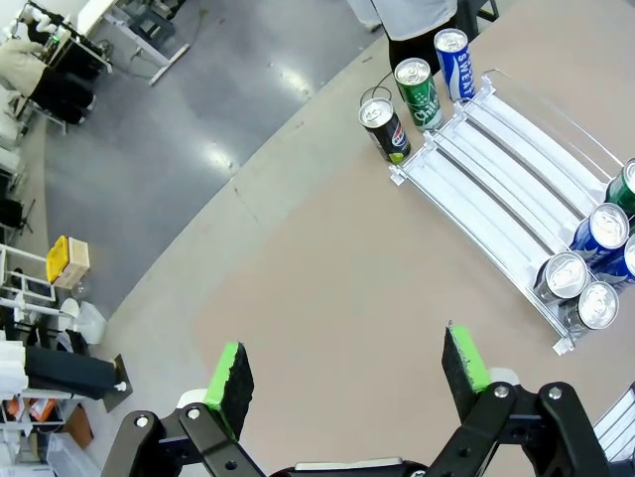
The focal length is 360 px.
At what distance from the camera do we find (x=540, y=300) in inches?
16.54

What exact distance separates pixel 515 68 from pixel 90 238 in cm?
296.4

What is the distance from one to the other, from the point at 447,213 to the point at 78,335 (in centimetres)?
261.3

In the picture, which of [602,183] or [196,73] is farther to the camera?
[196,73]

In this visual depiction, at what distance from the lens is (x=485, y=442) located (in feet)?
0.263

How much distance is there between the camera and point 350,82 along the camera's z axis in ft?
5.926

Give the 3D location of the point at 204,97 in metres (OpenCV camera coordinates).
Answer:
(-0.787, -1.011, 2.316)

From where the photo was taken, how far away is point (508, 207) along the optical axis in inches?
18.75

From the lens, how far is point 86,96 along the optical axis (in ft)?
10.378

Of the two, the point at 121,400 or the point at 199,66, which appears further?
the point at 199,66

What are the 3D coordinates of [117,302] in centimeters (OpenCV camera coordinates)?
(-134.3, 41.2, 215.0)

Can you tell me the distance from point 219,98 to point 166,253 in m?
1.083

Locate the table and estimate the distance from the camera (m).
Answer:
(326, 269), 0.584 m

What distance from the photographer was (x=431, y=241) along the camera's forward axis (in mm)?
522

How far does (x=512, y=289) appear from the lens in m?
0.452

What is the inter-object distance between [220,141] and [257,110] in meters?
0.295

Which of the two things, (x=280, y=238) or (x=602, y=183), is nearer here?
(x=602, y=183)

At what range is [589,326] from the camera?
0.967ft
